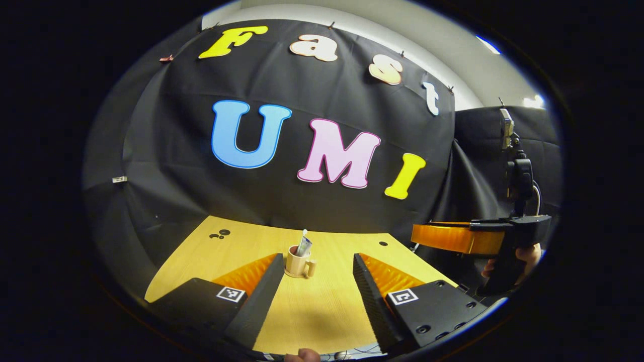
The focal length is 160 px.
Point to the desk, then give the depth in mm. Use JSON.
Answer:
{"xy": [322, 306], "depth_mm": 348}

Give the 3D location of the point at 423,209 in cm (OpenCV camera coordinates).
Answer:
(72.2, 19.7, 95.7)

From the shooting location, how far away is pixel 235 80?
47.8 centimetres

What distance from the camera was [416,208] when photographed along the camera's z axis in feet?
3.08

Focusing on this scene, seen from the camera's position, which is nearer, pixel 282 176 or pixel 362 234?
pixel 282 176

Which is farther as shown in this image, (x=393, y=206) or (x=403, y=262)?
(x=393, y=206)

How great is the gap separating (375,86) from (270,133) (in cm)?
57.3

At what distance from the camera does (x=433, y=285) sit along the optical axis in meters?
0.07

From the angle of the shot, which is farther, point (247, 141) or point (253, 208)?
point (253, 208)

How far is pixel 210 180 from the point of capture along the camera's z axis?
2.014 ft

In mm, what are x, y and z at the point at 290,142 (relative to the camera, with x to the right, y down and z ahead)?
(-127, -202, 641)

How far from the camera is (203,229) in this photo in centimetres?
57.9

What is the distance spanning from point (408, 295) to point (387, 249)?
2.801 feet

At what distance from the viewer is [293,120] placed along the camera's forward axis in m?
0.61

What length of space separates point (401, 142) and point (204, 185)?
1014 mm

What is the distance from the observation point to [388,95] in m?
0.65

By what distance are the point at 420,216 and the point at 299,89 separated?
116.1 centimetres

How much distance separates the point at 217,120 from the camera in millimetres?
522
